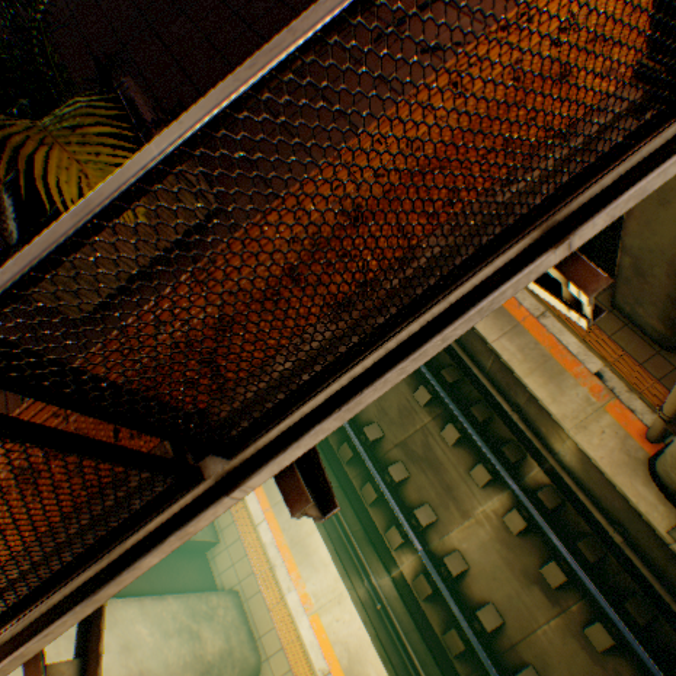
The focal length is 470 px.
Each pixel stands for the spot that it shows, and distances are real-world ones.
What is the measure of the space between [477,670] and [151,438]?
7.79 m

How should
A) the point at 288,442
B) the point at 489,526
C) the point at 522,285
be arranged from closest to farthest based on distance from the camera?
the point at 522,285
the point at 288,442
the point at 489,526

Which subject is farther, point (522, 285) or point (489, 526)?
point (489, 526)

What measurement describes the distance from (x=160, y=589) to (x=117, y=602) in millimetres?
1356

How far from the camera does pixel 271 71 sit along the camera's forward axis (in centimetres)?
103

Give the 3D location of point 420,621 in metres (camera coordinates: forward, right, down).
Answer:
(8.12, 1.52, 5.16)

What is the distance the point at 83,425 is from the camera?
2522mm

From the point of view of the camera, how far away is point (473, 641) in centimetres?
718

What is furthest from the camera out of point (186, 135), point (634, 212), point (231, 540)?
point (231, 540)

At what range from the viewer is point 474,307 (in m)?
2.02

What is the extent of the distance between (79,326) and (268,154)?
1531mm

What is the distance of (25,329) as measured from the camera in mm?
3150

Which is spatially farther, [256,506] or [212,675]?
[256,506]

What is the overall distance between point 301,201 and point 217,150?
925mm

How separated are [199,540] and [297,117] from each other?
7.83 meters

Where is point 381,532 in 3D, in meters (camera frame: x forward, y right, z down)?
(8.90, 0.88, 3.84)

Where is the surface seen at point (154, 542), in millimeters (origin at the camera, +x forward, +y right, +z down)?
(2335, -905, 1028)

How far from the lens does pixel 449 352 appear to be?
33.1ft

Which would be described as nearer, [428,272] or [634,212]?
[428,272]

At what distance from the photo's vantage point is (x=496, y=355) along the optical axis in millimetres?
8661

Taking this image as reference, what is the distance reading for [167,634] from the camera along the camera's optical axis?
6466mm

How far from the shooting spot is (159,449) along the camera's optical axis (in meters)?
2.24

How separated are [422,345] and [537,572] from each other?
7383mm
